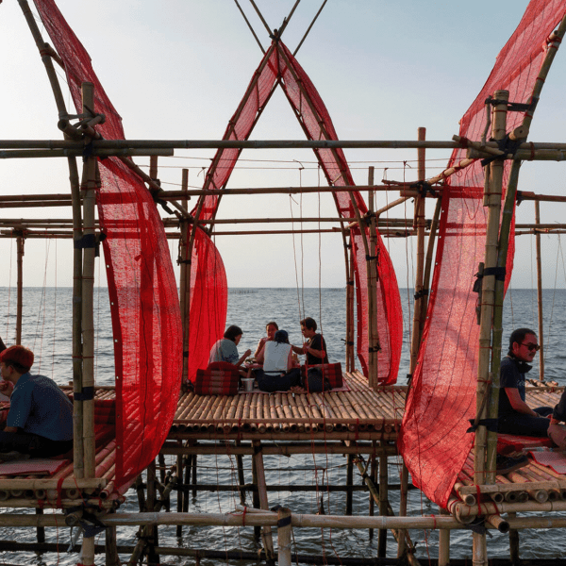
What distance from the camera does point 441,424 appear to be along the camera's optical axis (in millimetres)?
5098

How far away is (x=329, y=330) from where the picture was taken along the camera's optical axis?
2148 inches

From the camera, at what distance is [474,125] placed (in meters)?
5.41

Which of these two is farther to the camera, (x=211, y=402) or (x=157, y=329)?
(x=211, y=402)

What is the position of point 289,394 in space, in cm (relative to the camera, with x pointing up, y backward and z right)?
(-167, -816, 9)

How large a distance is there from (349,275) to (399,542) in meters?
5.72

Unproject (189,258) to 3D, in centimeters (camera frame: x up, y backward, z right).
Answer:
(39, -881, -151)

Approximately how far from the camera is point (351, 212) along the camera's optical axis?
35.4ft

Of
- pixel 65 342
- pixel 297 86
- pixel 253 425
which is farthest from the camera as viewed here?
pixel 65 342

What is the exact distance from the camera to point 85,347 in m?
4.41

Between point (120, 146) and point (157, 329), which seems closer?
point (120, 146)

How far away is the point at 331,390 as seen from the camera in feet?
28.0

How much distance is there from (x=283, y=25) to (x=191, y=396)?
600cm

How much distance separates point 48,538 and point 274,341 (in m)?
6.53

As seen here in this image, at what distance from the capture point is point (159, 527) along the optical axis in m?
11.2

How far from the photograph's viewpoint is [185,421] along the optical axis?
6.41m

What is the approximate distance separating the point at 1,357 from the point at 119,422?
1.53 m

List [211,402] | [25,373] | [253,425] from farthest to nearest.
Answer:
[211,402], [253,425], [25,373]

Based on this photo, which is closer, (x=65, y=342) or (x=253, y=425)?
(x=253, y=425)

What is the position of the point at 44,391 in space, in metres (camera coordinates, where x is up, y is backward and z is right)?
(-1.02, -5.14, -2.23)

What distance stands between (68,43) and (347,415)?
16.3 feet

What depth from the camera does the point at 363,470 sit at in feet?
32.1

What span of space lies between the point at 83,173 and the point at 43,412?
2280mm
